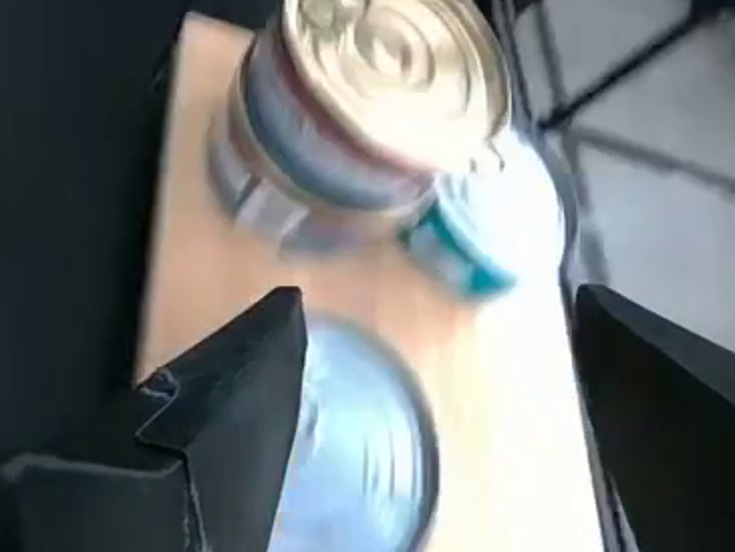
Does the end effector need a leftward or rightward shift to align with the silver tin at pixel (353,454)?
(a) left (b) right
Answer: a
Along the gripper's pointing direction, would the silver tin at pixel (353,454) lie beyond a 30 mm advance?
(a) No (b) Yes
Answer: b
